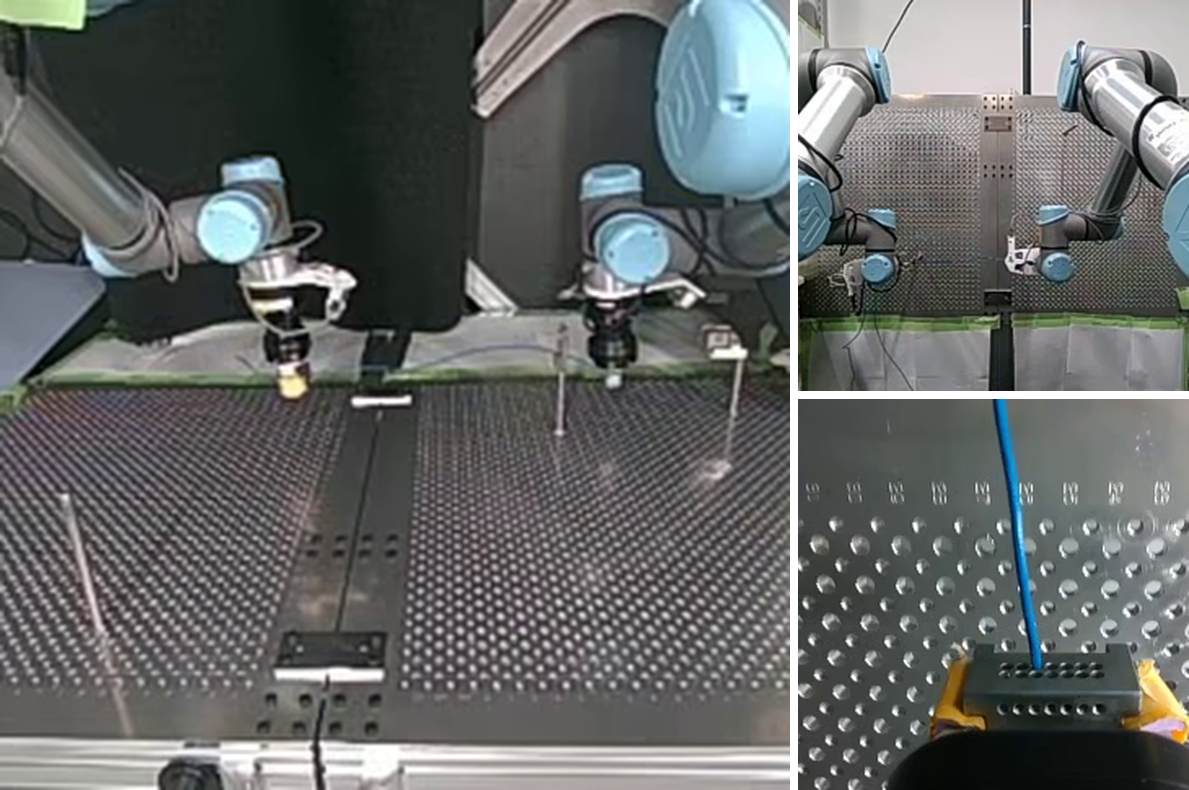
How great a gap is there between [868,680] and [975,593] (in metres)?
0.076

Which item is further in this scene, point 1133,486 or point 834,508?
point 834,508

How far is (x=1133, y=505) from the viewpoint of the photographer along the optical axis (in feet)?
0.703

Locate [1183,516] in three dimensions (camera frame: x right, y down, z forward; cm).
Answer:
(8.4, -3.4, 21.1)

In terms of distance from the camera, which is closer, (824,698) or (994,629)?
(994,629)

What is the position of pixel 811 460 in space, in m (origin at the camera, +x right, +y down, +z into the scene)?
(-0.082, -0.061, 0.236)

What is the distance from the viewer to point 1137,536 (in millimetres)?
218

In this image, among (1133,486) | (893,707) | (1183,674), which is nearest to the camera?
(1133,486)

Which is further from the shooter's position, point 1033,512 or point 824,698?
point 824,698

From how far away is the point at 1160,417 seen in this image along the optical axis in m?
0.202

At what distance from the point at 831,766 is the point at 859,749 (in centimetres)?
2.1

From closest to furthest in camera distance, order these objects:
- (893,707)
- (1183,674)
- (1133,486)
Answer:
1. (1133,486)
2. (1183,674)
3. (893,707)

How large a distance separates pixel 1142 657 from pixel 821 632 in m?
0.163

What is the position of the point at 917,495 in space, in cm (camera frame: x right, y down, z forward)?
(-3.4, -4.5, 23.2)

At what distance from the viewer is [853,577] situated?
249 millimetres

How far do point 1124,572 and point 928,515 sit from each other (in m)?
0.095

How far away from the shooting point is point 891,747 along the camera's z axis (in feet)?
0.900

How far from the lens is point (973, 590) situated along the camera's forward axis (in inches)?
9.43

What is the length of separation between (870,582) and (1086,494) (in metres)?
0.113

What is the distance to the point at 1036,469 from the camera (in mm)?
218

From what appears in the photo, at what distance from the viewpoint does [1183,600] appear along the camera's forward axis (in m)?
0.222

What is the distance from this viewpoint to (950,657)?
254 millimetres

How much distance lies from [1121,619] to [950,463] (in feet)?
0.351
